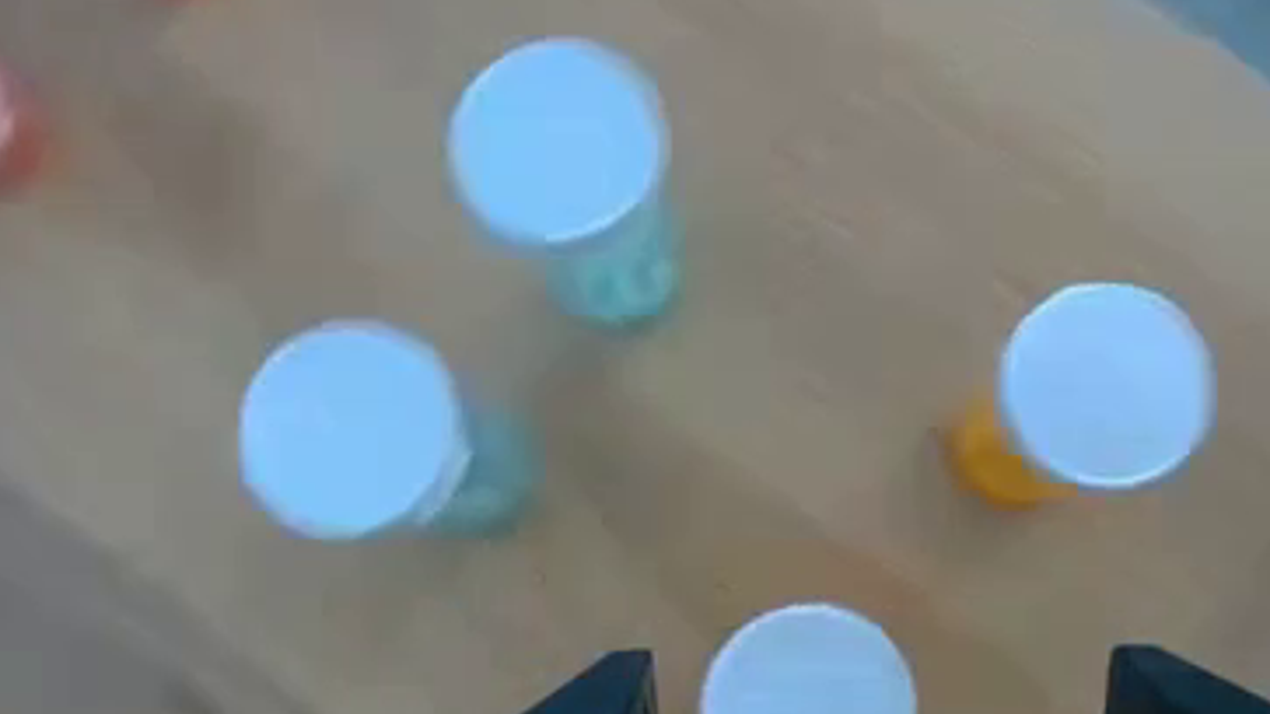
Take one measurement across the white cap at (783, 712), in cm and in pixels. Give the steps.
Real size ≈ 2.6 cm
Endpoints: (701, 712), (914, 712)
Size in the image = 914 - 701 = 213 px
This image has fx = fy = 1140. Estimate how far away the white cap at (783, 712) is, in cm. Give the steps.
Depth = focal length × real size / size in the image = 1140 × 2.6 / 213 = 13.9 cm
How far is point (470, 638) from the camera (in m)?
0.20
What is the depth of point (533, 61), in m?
0.14
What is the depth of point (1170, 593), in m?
0.20
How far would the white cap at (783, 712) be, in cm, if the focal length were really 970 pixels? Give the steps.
Depth = focal length × real size / size in the image = 970 × 2.6 / 213 = 11.8 cm
